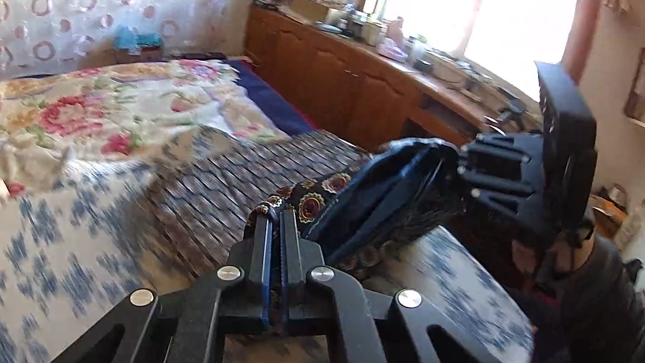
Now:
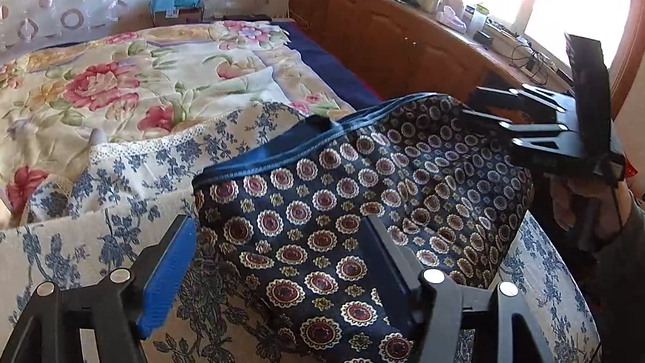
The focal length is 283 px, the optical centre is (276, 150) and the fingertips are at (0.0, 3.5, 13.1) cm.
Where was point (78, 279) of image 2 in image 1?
[57, 227]
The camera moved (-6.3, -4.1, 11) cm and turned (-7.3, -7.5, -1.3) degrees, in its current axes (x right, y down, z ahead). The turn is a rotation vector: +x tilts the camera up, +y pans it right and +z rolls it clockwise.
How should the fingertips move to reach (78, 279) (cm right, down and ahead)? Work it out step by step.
Same point in image 1: (57, 227)
Lens distortion: too large to triangulate
Estimated depth: about 13.5 cm
Right of the camera: about -12.8 cm
Down from the camera: about 8.4 cm
From the fingertips = (right, down, depth) - fingertips = (-12.8, 8.4, 13.5) - (0.0, 3.5, 13.1) = (-12.8, 4.9, 0.4) cm
Would the fingertips close on that exact spot? no
